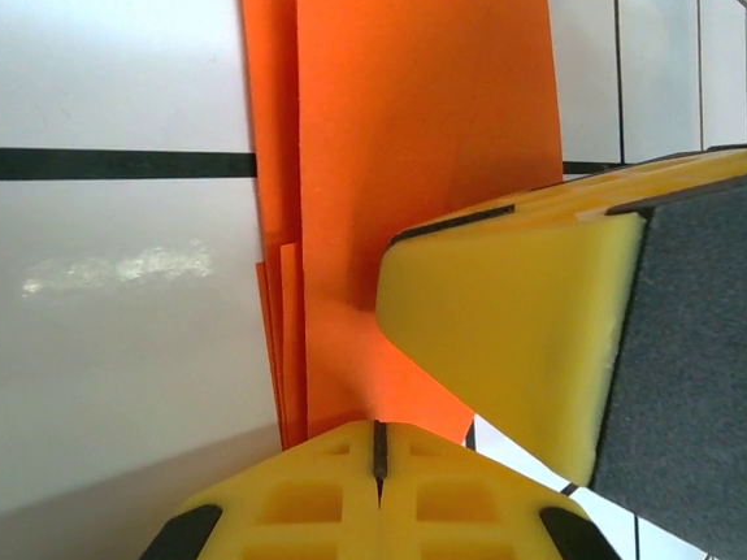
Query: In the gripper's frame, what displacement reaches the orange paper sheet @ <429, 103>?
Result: The fingertips will meet the orange paper sheet @ <429, 103> after a gripper-frame move of 1.0 centimeters right, 5.4 centimeters up and 4.3 centimeters forward.
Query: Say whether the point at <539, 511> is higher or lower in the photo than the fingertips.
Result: In the photo, the point at <539, 511> appears lower than the fingertips.
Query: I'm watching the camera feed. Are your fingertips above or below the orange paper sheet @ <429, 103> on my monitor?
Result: The fingertips appear below the orange paper sheet @ <429, 103> in the picture.
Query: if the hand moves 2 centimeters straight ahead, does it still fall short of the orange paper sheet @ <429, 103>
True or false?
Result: true
